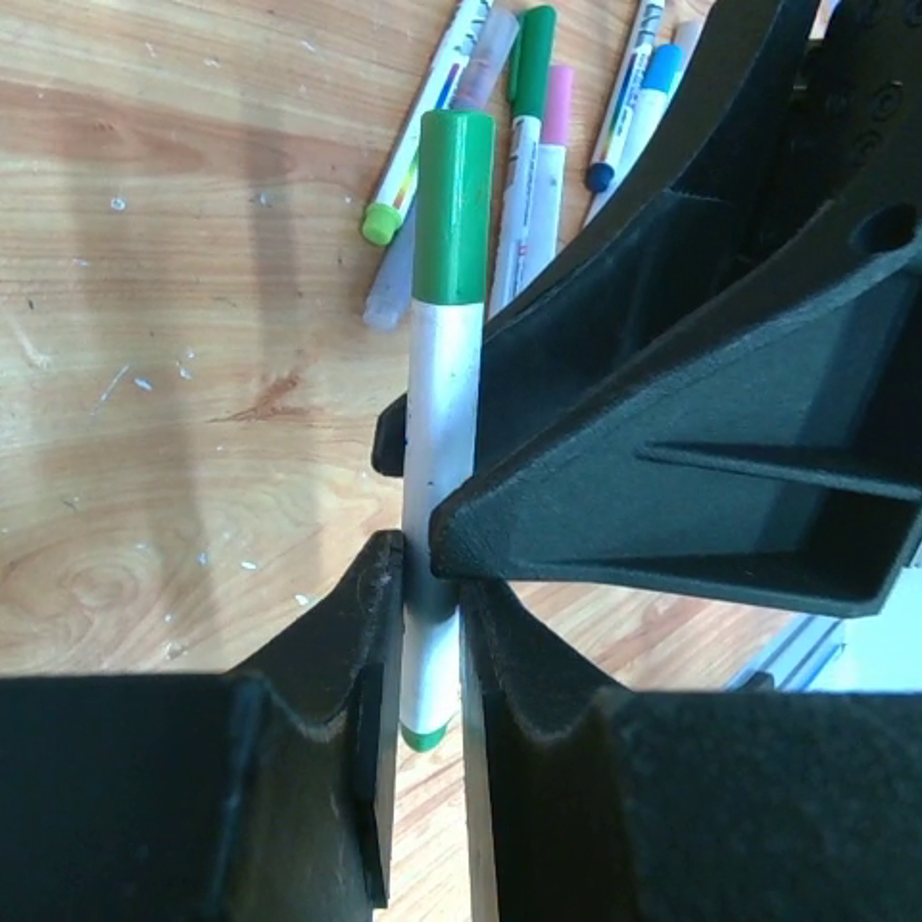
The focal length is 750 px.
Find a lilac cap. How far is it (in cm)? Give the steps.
Pixel: (554, 133)
Edges: (553, 144), (561, 66)
Size in the image = sqrt((561 - 553)^2 + (144 - 66)^2) = 78 px
Real size: about 2.9 cm
Distance = focal length * real size / size in the image = 750 * 2.9 / 78 = 27.9 cm
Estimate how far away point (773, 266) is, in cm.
11.2
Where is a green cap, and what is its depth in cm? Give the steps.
Pixel: (456, 139)
Edges: (446, 304), (459, 113)
Size in the image = sqrt((459 - 446)^2 + (304 - 113)^2) = 191 px
Real size: about 2.9 cm
Distance = focal length * real size / size in the image = 750 * 2.9 / 191 = 11.4 cm
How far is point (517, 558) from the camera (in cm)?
11.9
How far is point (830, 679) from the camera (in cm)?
63.3
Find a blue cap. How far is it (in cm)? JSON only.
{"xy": [665, 62], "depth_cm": 33.1}
